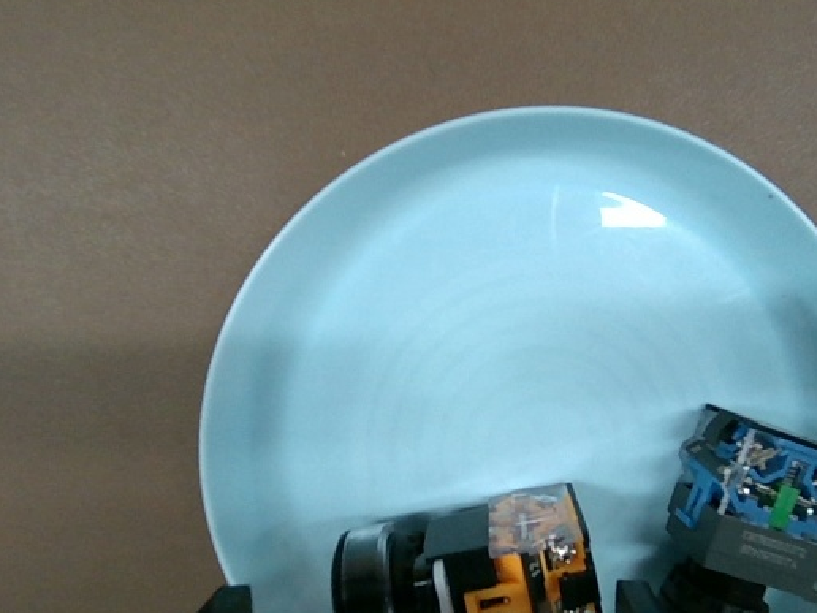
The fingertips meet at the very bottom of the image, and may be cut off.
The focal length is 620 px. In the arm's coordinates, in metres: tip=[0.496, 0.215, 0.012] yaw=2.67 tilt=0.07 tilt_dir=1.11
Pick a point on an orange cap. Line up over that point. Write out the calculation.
Orange cap: at (480, 594)
Going straight down, the gripper lands at: (438, 595)
Gap right in the picture ~ 0.012 m
Gap up in the picture ~ 0.008 m
Picture right, in the arm's axes = (cos(yaw), sin(yaw)) = (cos(2.67), sin(2.67)) = (-0.891, 0.454)
Picture up, in the arm's axes = (-sin(yaw), cos(yaw)) = (-0.454, -0.891)
Move = gap right * picture right + gap up * picture up = 0.012 * (-0.891, 0.454) + 0.008 * (-0.454, -0.891) = (-0.014, -0.002) m
New position = tip + move = (0.496, 0.215) + (-0.014, -0.002) = (0.482, 0.213) m
Length of the move = sqrt((-0.014)**2 + (-0.002)**2) = 0.014 m
Lined up before the move (within 0.02 m)? 0.014 < 0.02, so yes
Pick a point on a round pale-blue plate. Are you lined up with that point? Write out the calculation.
Round pale-blue plate: at (535, 262)
Going straight down, the gripper lands at: (438, 595)
Gap right in the picture ~ 0.029 m
Gap up in the picture ~ 0.089 m
Picture right, in the arm's axes = (cos(yaw), sin(yaw)) = (cos(2.67), sin(2.67)) = (-0.891, 0.454)
Picture up, in the arm's axes = (-sin(yaw), cos(yaw)) = (-0.454, -0.891)
Move = gap right * picture right + gap up * picture up = 0.029 * (-0.891, 0.454) + 0.089 * (-0.454, -0.891) = (-0.066, -0.066) m
New position = tip + move = (0.496, 0.215) + (-0.066, -0.066) = (0.430, 0.149) m
Length of the move = sqrt((-0.066)**2 + (-0.066)**2) = 0.093 m
Lined up (within 0.02 m)? 0.093 >= 0.02, so no
